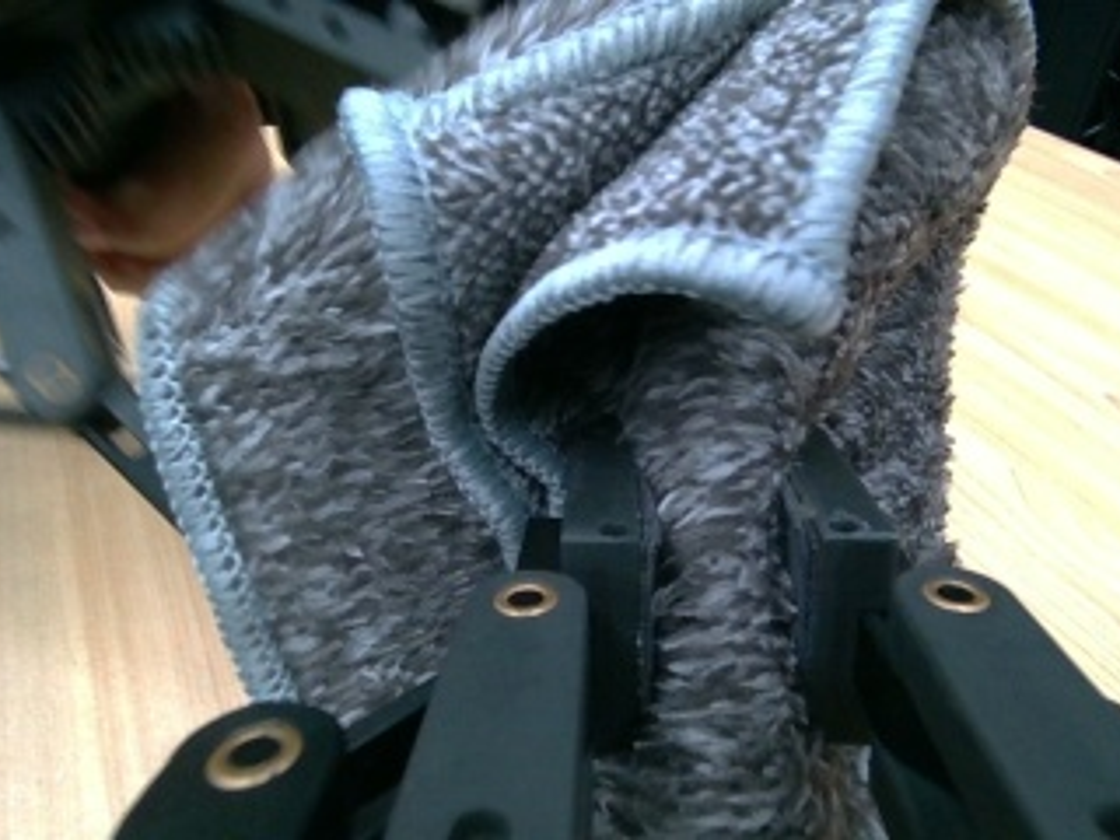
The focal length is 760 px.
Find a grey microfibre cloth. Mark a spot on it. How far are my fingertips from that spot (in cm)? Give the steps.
Where the fingertips would meet: at (688, 478), depth ~ 11.2 cm
Grey microfibre cloth: at (631, 229), depth ~ 7.9 cm
Ahead = object depth - fingertip depth = 7.9 - 11.2 = -3.3 cm
Right of the fingertips ~ -0.9 cm
Down from the fingertips ~ -2.8 cm
Total distance = sqrt(ahead**2 + right**2 + down**2) = sqrt((-3.3)**2 + (-0.9)**2 + (-2.8)**2) = 4.4 cm
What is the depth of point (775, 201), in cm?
7.7
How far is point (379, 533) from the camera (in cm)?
9.4
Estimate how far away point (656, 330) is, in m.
0.092
